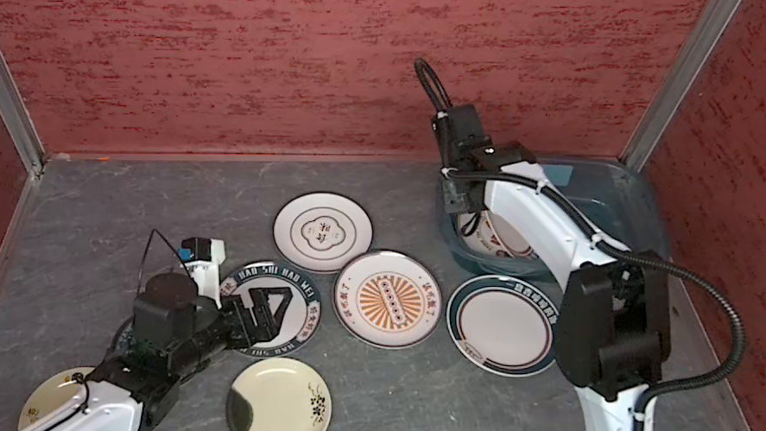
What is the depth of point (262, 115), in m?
1.201
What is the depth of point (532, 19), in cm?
104.1
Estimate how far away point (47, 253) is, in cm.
109.8
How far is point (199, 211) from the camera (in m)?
1.168
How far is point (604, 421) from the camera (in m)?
0.624
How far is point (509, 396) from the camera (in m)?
0.932
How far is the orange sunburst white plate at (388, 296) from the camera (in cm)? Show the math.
Real size ~ 17.8 cm
Endpoints: (334, 296), (441, 296)
Apparent size = 441 - 334 = 107 px
Focal length ~ 630 px
Distance = focal length * real size / apparent size = 630 * 17.8 / 107 = 104.8 cm
